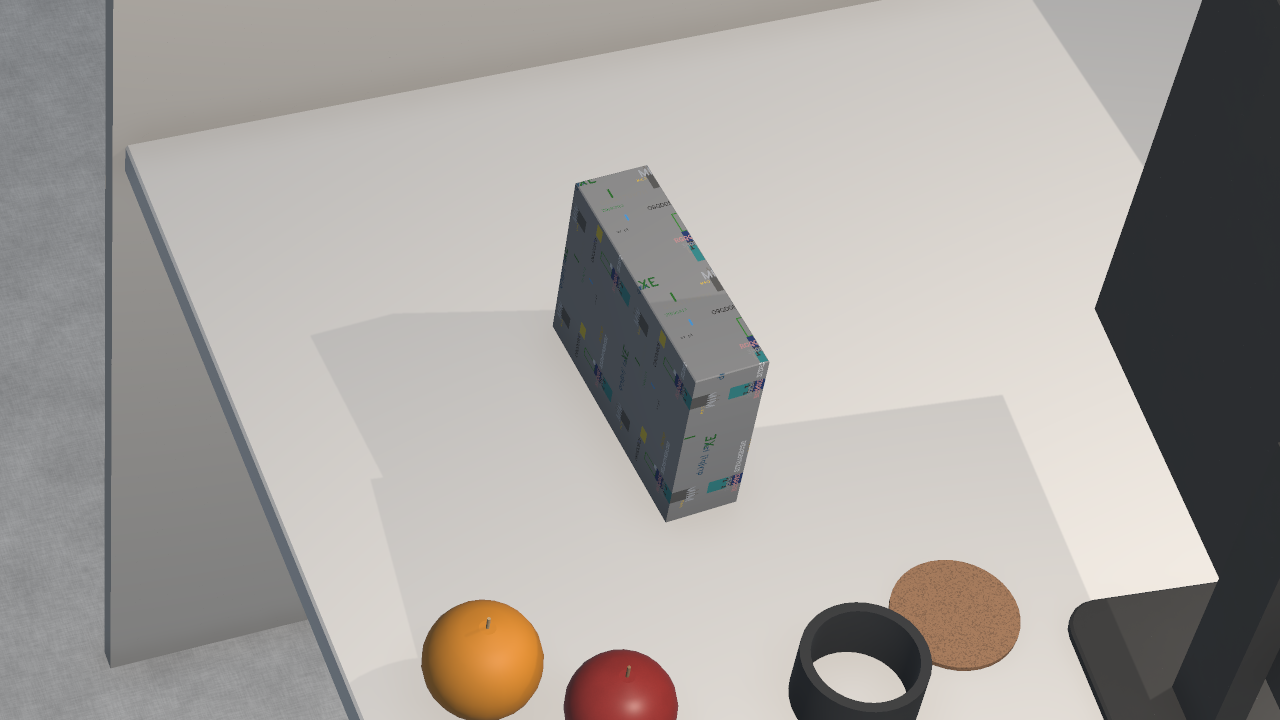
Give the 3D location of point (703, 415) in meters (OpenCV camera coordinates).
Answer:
(0.044, 0.038, 2.220)

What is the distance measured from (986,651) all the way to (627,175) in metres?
0.422

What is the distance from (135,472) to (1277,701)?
1076 millimetres

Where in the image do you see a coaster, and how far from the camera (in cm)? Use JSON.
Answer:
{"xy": [958, 613], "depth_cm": 227.7}

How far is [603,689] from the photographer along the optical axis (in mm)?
2119

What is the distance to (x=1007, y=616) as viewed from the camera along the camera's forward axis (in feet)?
7.483

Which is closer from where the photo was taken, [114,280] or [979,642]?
[979,642]

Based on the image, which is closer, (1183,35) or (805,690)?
(805,690)

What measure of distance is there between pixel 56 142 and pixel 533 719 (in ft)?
4.705

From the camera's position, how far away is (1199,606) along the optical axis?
2.301 metres

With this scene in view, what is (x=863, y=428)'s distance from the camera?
7.821 ft

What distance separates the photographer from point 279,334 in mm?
2372

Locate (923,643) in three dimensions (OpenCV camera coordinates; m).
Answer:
(0.193, 0.193, 2.200)

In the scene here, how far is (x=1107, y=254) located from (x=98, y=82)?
4.465ft

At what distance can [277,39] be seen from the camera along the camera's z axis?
2454 millimetres

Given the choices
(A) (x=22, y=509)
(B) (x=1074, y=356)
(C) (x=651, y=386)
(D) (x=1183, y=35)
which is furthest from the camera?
(A) (x=22, y=509)

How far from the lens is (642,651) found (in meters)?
2.226

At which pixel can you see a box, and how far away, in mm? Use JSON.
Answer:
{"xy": [658, 343], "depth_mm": 2228}

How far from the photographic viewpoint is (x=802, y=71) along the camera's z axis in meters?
2.626
